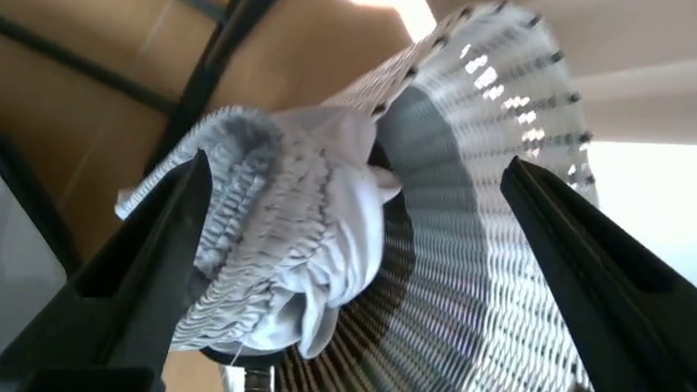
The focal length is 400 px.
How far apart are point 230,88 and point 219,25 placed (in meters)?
0.093

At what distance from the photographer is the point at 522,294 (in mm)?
453

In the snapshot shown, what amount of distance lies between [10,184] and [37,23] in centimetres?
27.2

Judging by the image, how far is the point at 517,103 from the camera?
0.388 metres

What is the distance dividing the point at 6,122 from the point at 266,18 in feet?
1.270

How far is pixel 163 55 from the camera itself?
56.1cm

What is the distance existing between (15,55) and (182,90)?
0.679 feet

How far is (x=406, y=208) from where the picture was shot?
0.616m

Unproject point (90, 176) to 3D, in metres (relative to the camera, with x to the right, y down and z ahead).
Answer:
(-0.370, -0.028, 0.559)

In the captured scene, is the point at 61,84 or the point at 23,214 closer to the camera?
the point at 23,214

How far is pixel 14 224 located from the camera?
1.173 ft

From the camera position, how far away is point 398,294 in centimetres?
65.5

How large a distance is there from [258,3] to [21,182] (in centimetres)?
40.5

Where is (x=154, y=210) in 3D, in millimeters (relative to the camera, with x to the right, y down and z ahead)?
(-61, 5, 124)

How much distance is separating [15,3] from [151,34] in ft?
0.516

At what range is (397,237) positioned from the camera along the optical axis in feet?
2.117

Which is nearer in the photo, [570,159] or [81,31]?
[570,159]

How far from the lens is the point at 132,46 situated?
543mm

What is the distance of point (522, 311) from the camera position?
1.492 ft

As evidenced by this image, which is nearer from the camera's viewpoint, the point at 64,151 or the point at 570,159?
the point at 570,159

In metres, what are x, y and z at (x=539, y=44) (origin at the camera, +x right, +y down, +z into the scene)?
(0.155, -0.124, 0.333)
